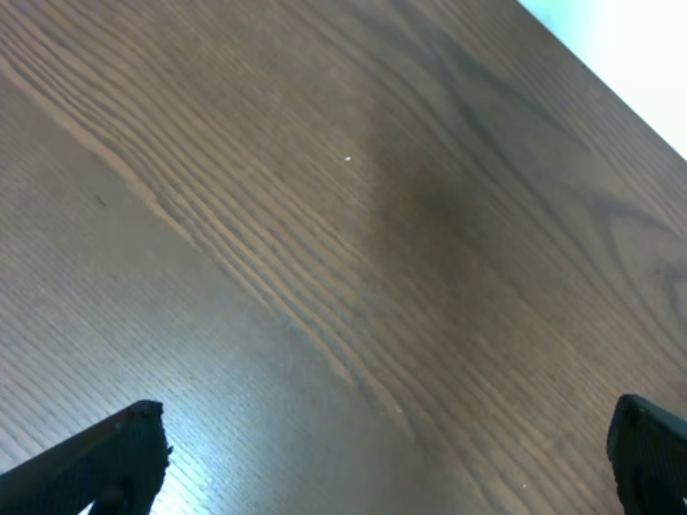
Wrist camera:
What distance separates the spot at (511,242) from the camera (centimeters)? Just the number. 38.5
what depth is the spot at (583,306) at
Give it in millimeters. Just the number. 384
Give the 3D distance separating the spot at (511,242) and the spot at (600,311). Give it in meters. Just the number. 0.099
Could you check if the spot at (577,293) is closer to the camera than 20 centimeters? no
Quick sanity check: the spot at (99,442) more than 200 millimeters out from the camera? no
